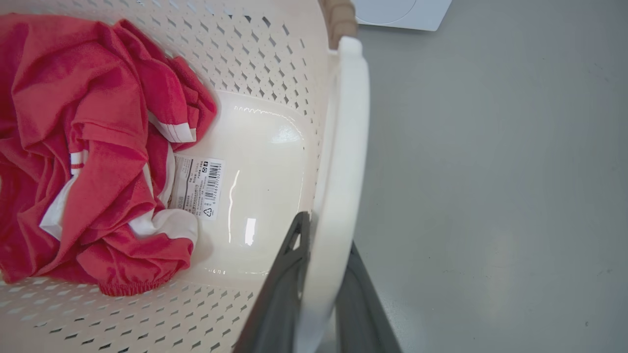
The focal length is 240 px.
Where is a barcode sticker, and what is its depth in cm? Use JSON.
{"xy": [195, 197], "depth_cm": 21.4}
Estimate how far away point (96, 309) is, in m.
0.155
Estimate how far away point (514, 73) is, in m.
0.217
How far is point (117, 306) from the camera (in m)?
0.162
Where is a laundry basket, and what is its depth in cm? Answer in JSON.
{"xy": [282, 71], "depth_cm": 16.4}
